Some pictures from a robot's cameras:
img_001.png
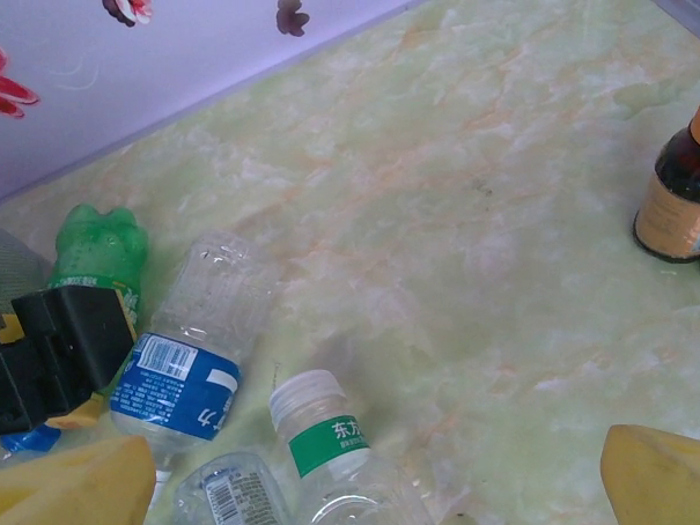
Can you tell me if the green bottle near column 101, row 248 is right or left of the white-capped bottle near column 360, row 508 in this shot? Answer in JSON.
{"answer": "left"}

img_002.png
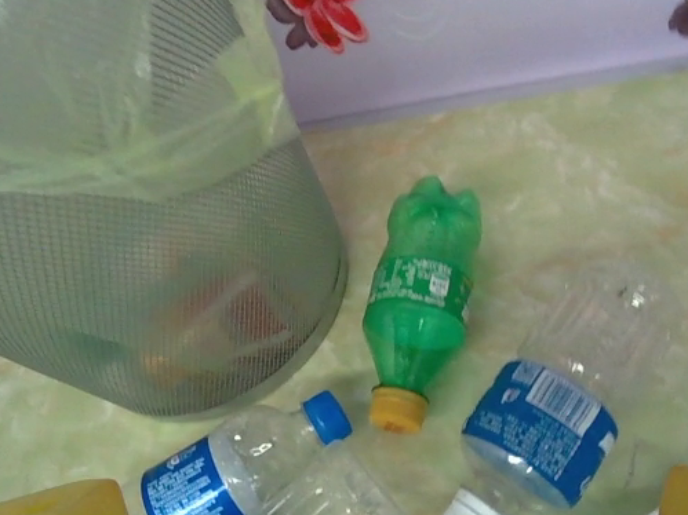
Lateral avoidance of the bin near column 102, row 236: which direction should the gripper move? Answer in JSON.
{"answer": "right"}

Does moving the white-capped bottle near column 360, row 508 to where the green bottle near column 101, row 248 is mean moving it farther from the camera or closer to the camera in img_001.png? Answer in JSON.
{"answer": "farther"}

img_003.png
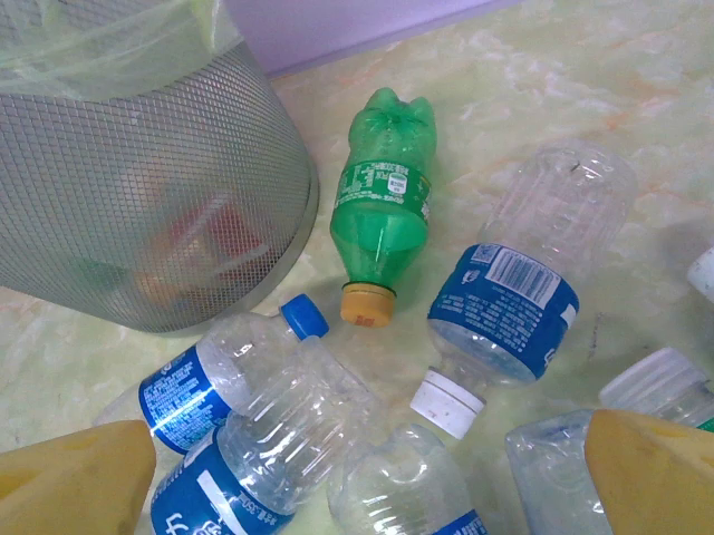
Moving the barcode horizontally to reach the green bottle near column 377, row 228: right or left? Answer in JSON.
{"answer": "left"}

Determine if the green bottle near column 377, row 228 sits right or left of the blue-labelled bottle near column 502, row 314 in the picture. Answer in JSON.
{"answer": "left"}

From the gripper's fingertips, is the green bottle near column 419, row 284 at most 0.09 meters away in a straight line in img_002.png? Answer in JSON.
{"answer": false}

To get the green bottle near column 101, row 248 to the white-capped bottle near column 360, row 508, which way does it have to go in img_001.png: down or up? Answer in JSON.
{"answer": "down"}

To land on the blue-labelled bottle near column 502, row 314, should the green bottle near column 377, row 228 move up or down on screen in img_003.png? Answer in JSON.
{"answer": "down"}

